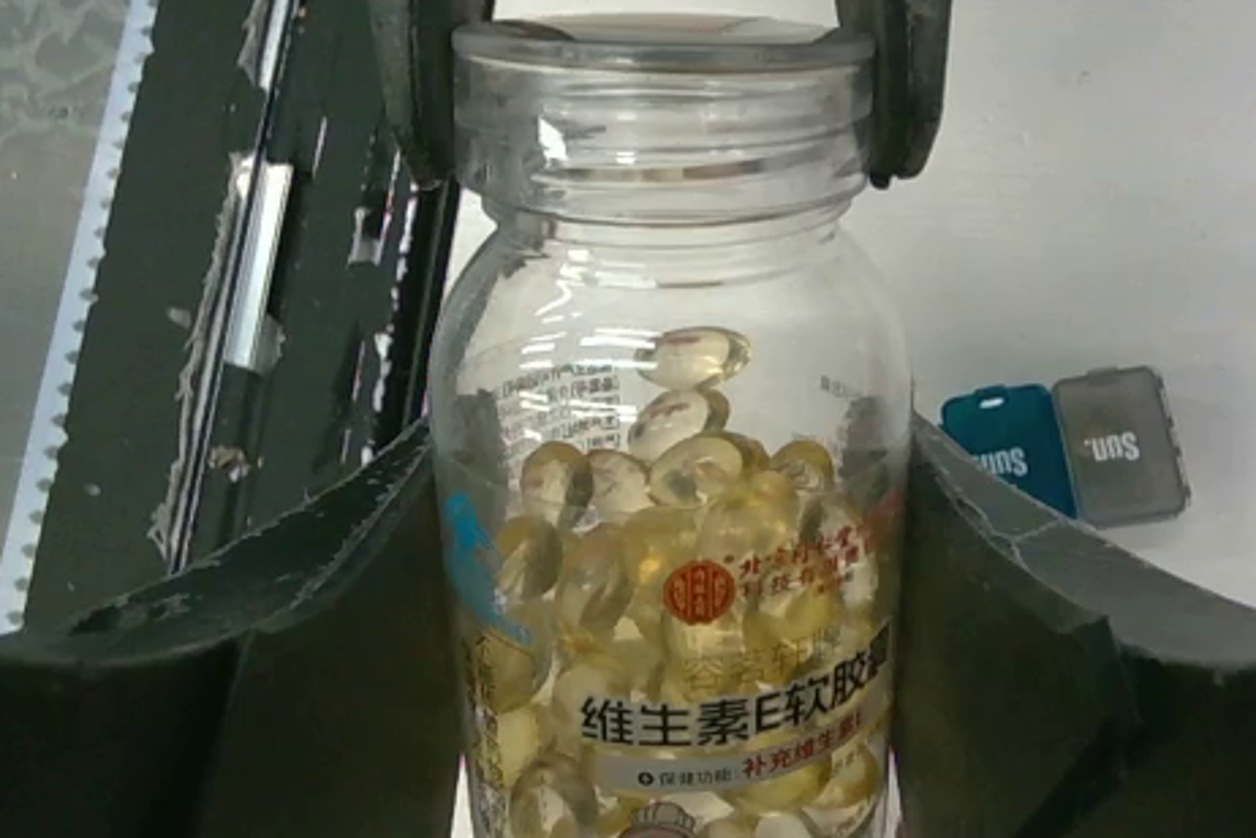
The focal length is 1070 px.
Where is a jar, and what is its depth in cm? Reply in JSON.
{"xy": [672, 376], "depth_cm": 9.2}
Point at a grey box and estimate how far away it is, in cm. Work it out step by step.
Location: (1124, 463)
Opposite edges: (1106, 372), (1138, 521)
Size in the image = √((1138 − 1106)² + (521 − 372)²) = 152 px
Actual size ≈ 3.8 cm
Depth = focal length × actual size / size in the image = 1070 × 3.8 / 152 = 26.8 cm
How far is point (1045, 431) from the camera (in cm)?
27.5
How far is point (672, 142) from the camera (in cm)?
8.6
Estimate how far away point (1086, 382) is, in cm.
27.6
